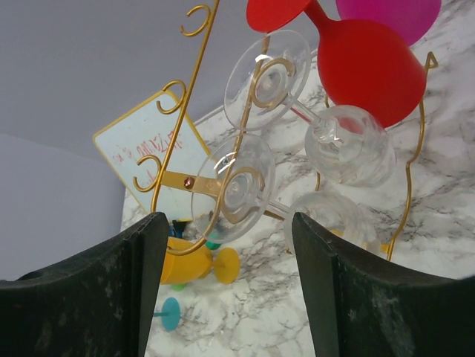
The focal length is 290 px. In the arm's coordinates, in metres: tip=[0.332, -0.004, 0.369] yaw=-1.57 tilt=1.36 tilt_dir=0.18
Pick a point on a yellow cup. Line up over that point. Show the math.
Yellow cup: pixel (183, 269)
Going straight down, the gripper lands at: (253, 226)
Offset right in the image ≈ -0.313 m
Offset up in the image ≈ 0.025 m, ignoring height (the point only appears below the landing spot because of the viewpoint)
Image right, in the arm's axes = (cos(yaw), sin(yaw)) = (cos(-1.57), sin(-1.57)) = (0.001, -1.000)
Image up, in the arm's axes = (-sin(yaw), cos(yaw)) = (1.000, 0.001)
Move = offset right × image right + offset up × image up = -0.313 × (0.001, -1.000) + 0.025 × (1.000, 0.001) = (0.025, 0.313) m
Target = tip + move = (0.332, -0.004) + (0.025, 0.313) = (0.357, 0.309) m
Distance to move = √(0.025² + 0.313²) = 0.314 m
Lined up already (within 0.02 m)? 0.314 ≥ 0.02, so no
